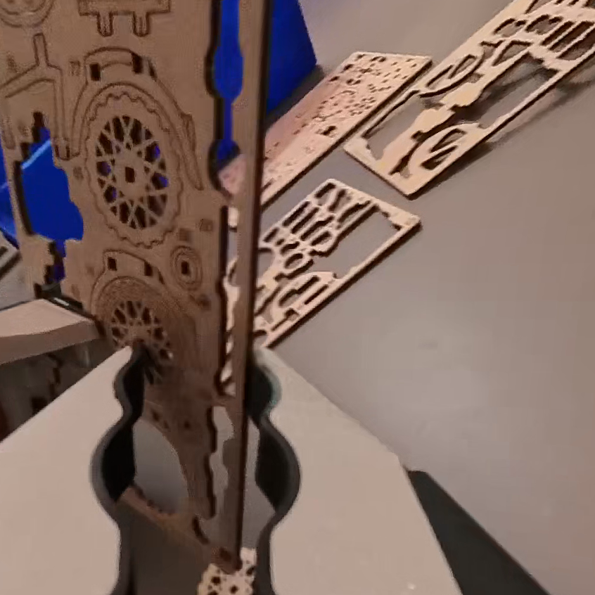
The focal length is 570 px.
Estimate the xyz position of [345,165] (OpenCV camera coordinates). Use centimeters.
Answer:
(2.5, -7.7, 38.5)

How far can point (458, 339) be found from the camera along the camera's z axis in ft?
0.796

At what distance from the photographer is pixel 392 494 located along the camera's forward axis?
0.088 m

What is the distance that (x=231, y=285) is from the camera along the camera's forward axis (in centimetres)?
32.5

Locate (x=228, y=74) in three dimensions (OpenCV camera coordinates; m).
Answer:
(-0.055, -0.154, 0.443)

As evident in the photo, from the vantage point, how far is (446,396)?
224mm

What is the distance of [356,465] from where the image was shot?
93 millimetres

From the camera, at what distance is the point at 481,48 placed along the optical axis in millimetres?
380

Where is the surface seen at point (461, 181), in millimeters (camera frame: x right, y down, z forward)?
(77, -52, 317)

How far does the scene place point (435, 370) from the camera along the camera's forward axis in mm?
236

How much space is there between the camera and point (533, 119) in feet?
1.067

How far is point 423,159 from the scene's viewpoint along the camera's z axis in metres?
0.339
